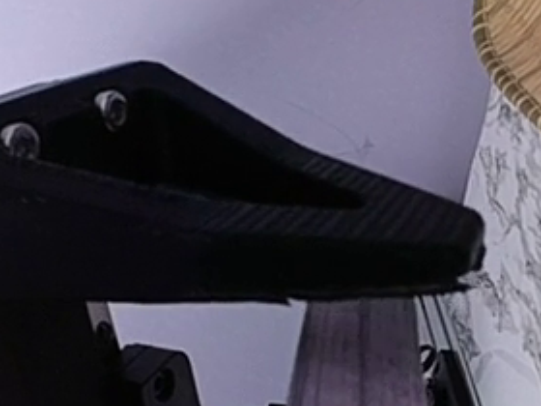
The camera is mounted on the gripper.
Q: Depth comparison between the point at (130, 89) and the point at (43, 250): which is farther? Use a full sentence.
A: Comparing how far the point at (130, 89) and the point at (43, 250) are from the camera, the farther is the point at (130, 89).
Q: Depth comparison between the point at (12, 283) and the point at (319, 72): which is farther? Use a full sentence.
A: Comparing how far the point at (12, 283) and the point at (319, 72) are from the camera, the farther is the point at (319, 72).
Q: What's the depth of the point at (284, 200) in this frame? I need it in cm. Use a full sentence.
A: The distance between the lens and the point at (284, 200) is 9.9 cm.
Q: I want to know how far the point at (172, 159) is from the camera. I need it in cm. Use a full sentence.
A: The distance between the lens and the point at (172, 159) is 11.5 cm.
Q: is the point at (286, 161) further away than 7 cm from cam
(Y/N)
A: Y.
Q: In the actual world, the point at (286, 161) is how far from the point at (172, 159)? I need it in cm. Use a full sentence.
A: The Euclidean distance from the point at (286, 161) to the point at (172, 159) measures 2.6 cm.
